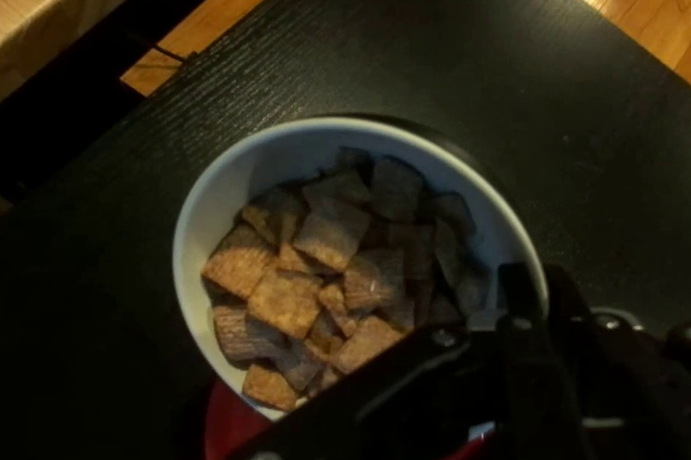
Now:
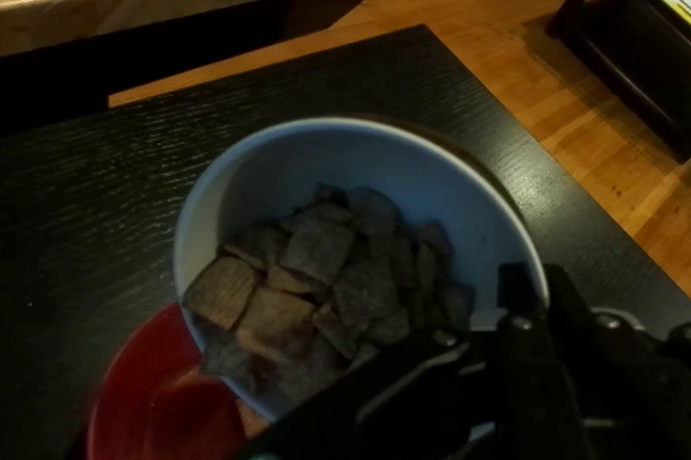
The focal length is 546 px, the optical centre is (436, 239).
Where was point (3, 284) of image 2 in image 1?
[98, 329]
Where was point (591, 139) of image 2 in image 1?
out of view
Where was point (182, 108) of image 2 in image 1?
[189, 92]
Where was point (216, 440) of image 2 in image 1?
hidden
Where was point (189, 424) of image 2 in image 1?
hidden
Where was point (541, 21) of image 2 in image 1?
out of view
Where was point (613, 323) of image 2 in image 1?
on the gripper
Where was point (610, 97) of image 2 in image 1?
out of view
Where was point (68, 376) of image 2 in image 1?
[180, 394]
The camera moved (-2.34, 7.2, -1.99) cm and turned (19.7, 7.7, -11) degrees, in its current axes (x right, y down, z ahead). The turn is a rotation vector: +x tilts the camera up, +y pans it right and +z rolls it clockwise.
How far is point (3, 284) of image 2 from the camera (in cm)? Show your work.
Same point in image 1: (98, 329)
Lens distortion: small
Without the rotation = (98, 329) rotated by (-19.7, -7.7, 11) degrees = (-95, 469)
Disparity in y = 469 − 284 = 185 px
Pixels from centre = 469 − 239 = 230 px
Depth = (focal length × move down − pixels from centre × move ahead) ÷ disparity = (546 × 7.2 − 230 × (-1.99)) ÷ 185 = (3931.2 − (-457.7)) ÷ 185 = 4388.9 ÷ 185 = 23.7 cm
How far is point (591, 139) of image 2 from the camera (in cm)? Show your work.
Same point in image 1: out of view, so can't triangulate
Depth ≈ 201.9 cm
